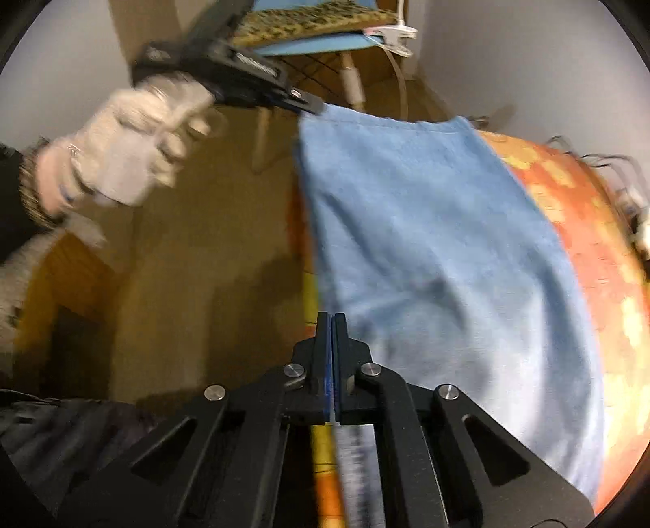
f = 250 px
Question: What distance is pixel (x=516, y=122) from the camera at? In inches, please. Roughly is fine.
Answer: 21

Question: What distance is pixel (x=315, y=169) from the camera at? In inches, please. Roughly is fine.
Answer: 7

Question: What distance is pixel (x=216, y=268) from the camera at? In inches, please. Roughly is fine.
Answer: 25

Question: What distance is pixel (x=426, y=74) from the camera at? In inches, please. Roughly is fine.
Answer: 40

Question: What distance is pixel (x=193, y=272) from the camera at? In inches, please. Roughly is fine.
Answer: 24

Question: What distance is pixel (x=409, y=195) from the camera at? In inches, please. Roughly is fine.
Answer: 7

